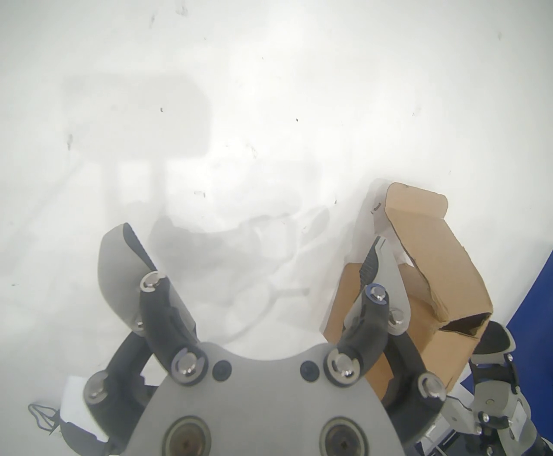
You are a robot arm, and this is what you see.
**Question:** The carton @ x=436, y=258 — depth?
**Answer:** About 14.1cm

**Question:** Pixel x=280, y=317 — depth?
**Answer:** About 18.0cm

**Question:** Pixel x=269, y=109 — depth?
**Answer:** About 12.8cm

